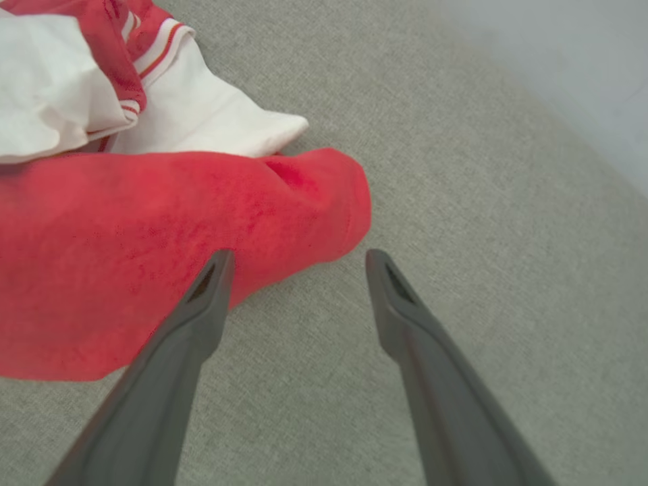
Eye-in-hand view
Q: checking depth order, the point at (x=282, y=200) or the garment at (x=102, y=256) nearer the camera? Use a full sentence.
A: Out of the point at (x=282, y=200) and the garment at (x=102, y=256), closest to the camera is the garment at (x=102, y=256).
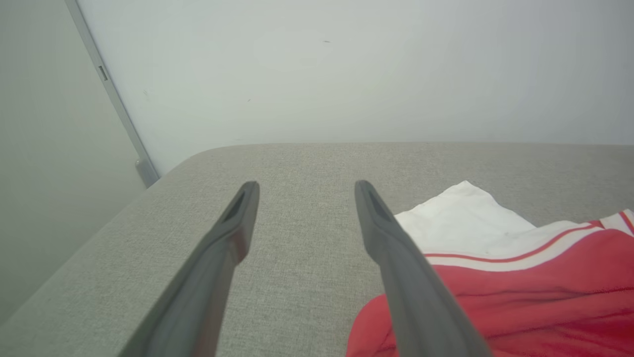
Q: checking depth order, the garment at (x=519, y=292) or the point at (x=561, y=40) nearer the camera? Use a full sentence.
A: Out of the garment at (x=519, y=292) and the point at (x=561, y=40), closest to the camera is the garment at (x=519, y=292).
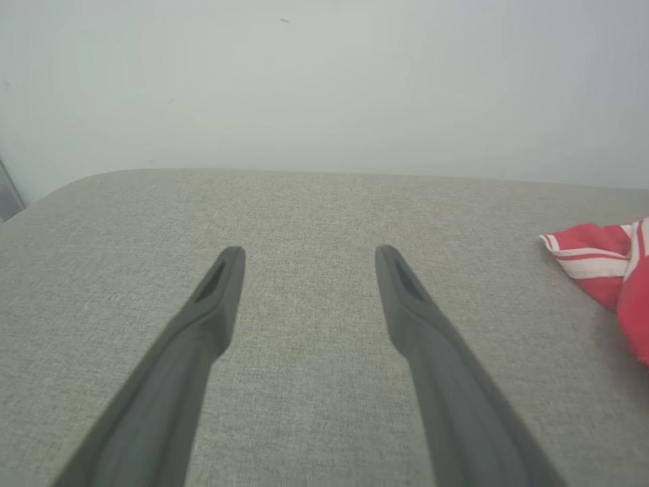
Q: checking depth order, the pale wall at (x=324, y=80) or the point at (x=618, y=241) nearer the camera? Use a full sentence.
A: Out of the pale wall at (x=324, y=80) and the point at (x=618, y=241), closest to the camera is the point at (x=618, y=241).
